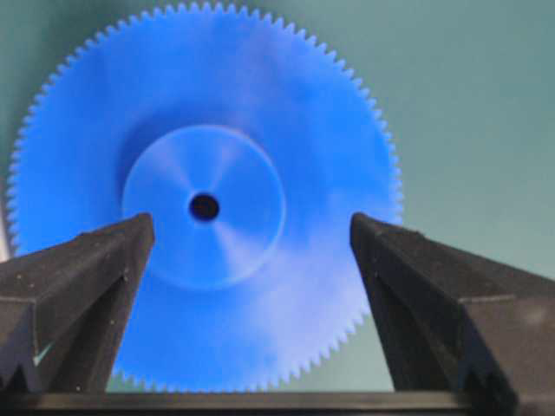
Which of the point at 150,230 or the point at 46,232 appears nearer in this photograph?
the point at 150,230

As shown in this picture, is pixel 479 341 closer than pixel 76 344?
Yes

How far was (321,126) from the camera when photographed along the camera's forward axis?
208 millimetres

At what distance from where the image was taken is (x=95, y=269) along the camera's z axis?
123mm

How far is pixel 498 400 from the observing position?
83 mm

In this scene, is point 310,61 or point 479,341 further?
point 310,61

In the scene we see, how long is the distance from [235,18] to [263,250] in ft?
0.285

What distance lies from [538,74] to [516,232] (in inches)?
2.59

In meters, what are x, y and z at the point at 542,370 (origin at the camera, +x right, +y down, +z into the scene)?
(0.039, 0.024, 0.078)

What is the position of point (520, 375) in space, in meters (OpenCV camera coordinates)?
(0.036, 0.024, 0.077)

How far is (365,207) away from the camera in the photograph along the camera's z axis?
21.1cm

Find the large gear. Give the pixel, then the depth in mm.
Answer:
(208,208), 208 mm

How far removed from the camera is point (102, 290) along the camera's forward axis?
12.9 cm

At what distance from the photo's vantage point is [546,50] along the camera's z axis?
0.738 ft

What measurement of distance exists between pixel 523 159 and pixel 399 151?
0.169 feet

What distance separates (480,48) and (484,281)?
15.2cm

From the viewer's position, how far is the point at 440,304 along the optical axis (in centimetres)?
9.9

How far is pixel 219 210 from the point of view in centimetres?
20.5
